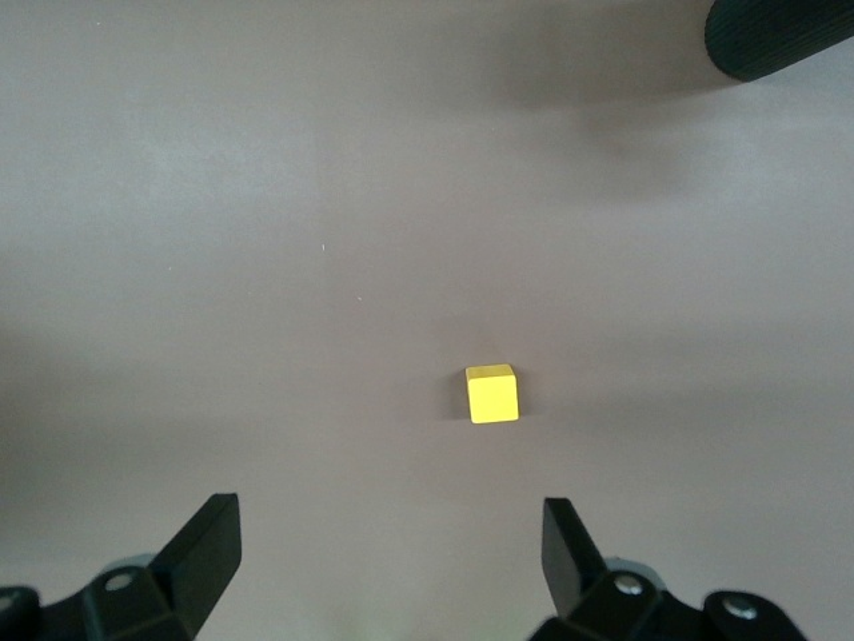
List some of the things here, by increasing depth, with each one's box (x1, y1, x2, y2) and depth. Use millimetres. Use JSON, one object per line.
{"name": "dark green cylinder", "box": [705, 0, 854, 81], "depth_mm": 453}
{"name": "yellow cube", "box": [466, 365, 519, 423], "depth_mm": 538}

